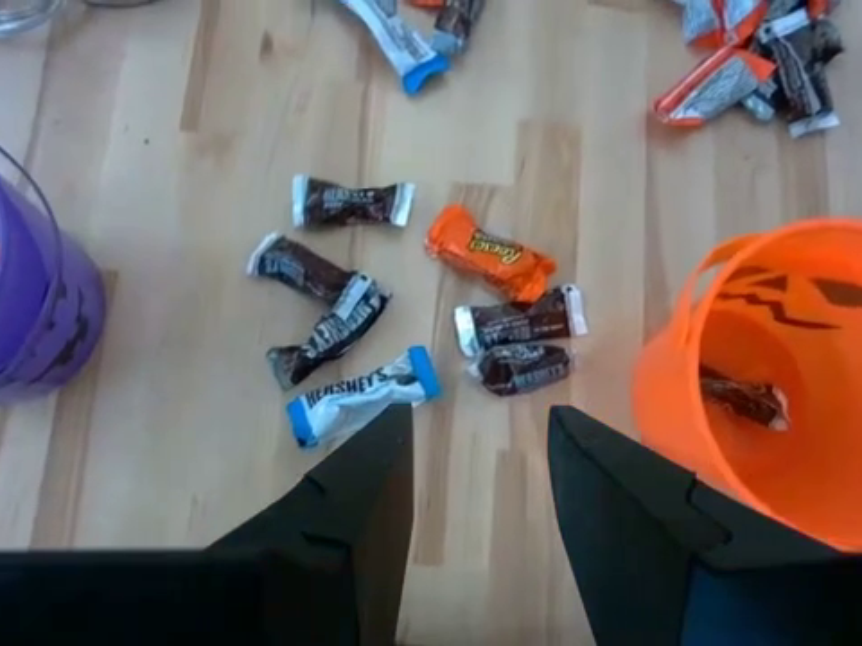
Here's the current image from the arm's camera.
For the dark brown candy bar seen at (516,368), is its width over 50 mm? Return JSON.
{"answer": false}
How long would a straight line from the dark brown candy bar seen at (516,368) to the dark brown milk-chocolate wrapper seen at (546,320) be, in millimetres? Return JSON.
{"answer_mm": 39}
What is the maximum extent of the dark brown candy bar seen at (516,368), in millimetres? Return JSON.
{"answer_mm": 57}
